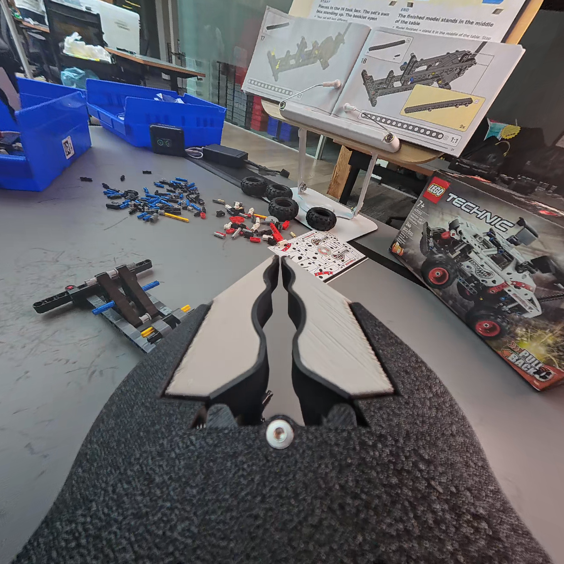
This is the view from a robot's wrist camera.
From the viewpoint of this photo, the scuffed grey worktable near (76, 381) is 17 centimetres away.
From the viewpoint of this photo, the black power adapter near (225, 155) is 61 centimetres away.
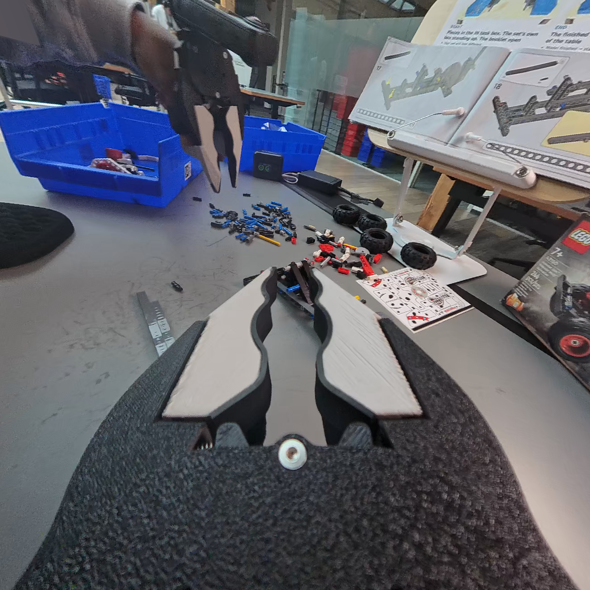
From the viewpoint of this photo, the stand near (461, 161) is 34 centimetres away.
From the viewpoint of this photo, the spot at pixel (25, 273) is 26 centimetres away.
